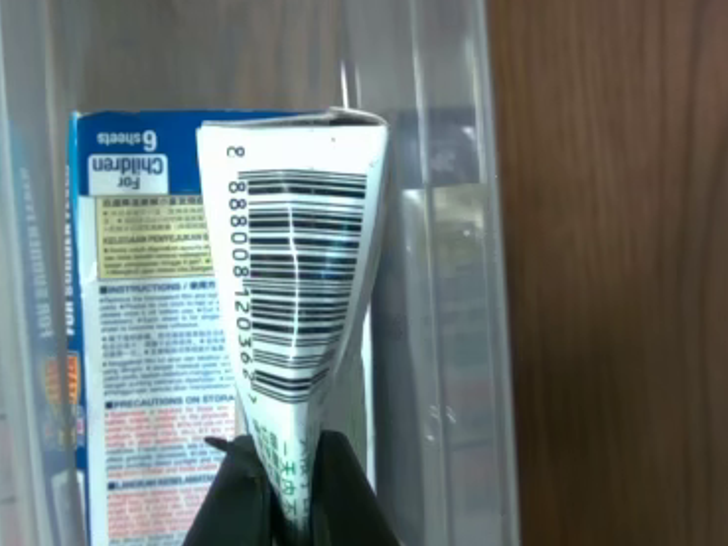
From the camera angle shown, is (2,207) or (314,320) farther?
(2,207)

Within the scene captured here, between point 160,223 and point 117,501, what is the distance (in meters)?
0.096

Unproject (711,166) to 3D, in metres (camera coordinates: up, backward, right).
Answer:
(0.050, -0.314, 0.160)

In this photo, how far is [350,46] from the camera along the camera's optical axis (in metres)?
0.259

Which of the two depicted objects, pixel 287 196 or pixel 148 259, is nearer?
pixel 287 196

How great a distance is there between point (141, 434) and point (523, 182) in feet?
0.614

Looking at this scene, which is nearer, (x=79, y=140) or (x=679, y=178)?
(x=79, y=140)

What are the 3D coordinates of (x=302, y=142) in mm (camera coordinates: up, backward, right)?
(15, -75, -7)

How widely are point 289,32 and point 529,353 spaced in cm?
17.0

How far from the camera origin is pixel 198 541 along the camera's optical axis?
6.3 centimetres

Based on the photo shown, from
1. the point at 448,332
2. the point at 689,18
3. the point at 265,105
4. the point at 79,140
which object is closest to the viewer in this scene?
the point at 79,140

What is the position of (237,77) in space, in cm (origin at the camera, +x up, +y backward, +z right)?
(7.7, -24.6, -5.0)

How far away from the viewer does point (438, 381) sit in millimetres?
277

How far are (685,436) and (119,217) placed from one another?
27.1cm

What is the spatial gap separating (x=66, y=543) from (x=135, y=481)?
51 millimetres

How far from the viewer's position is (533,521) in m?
0.294

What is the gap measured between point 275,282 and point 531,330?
0.758 ft

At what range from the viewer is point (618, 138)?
299 mm

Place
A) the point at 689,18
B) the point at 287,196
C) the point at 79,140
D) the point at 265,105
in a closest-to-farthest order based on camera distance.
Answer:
1. the point at 287,196
2. the point at 79,140
3. the point at 265,105
4. the point at 689,18

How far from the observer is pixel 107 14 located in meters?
0.230

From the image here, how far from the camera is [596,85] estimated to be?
29.4 centimetres

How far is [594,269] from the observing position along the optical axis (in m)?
0.298

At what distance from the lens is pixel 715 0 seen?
1.017ft
